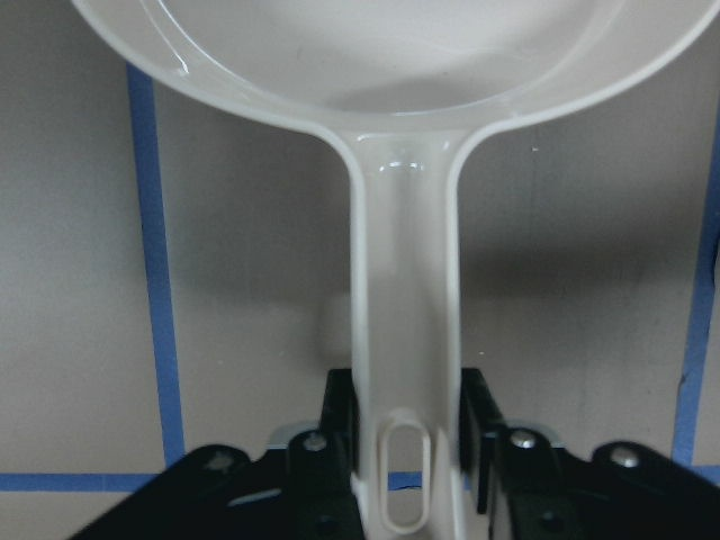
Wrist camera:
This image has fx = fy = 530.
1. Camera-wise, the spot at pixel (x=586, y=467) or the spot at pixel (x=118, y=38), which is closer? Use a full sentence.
Of the spot at pixel (x=118, y=38) and the spot at pixel (x=586, y=467), the one nearer the lens is the spot at pixel (x=586, y=467).
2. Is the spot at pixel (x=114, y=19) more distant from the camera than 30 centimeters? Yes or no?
No
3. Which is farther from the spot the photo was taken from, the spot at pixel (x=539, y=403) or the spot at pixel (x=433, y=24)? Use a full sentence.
Out of the spot at pixel (x=539, y=403) and the spot at pixel (x=433, y=24), the one further from the camera is the spot at pixel (x=539, y=403).
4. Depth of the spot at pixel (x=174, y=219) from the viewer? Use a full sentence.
Seen from the camera, the spot at pixel (x=174, y=219) lies at a depth of 22.2 centimeters.
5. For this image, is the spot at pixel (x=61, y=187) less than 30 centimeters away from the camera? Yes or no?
Yes
